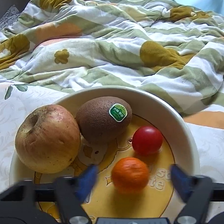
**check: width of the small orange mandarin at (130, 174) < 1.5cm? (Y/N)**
N

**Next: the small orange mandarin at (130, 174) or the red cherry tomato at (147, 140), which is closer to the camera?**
The small orange mandarin, I think.

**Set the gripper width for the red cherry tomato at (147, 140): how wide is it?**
That'd be about 3.1cm.

